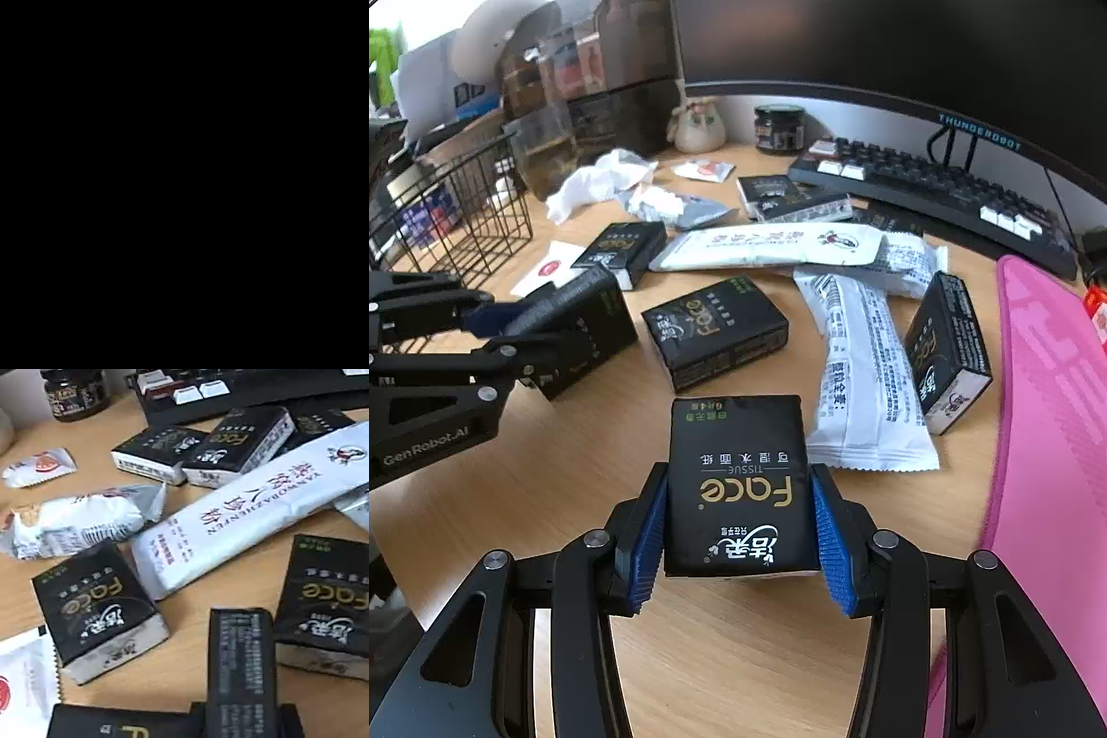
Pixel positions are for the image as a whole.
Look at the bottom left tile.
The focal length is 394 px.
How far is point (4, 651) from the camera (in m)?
0.17
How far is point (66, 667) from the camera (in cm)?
15.0
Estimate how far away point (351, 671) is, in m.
0.15
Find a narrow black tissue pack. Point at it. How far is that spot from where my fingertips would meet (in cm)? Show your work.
Where the fingertips would meet: pixel (236, 715), depth ≈ 13.1 cm
Narrow black tissue pack: pixel (242, 707), depth ≈ 10.5 cm
Forward = object depth − fingertip depth = 10.5 − 13.1 = -2.6 cm
Right of the fingertips ≈ 0.2 cm
Down from the fingertips ≈ -0.9 cm
Distance = √(forward² + right² + down²) = √((-2.6)² + 0.2² + (-0.9)²) = 2.8 cm
